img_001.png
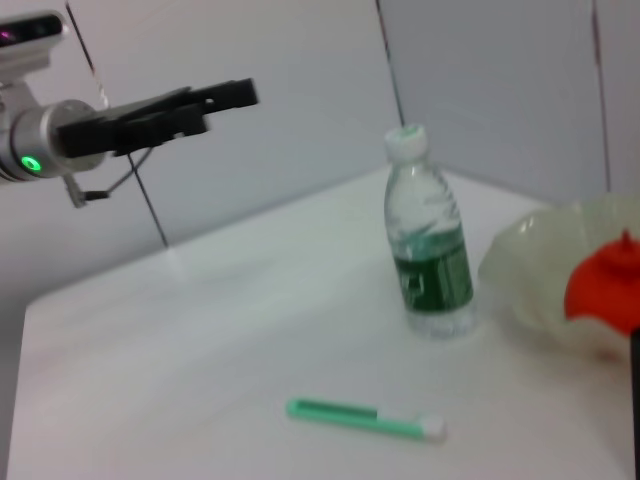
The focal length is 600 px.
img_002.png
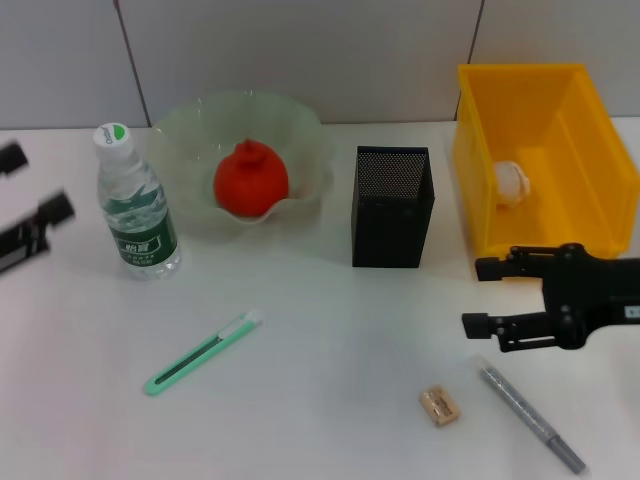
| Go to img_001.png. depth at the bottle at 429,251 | 47 centimetres |
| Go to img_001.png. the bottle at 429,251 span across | 6 centimetres |
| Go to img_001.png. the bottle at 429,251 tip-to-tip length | 18 centimetres |
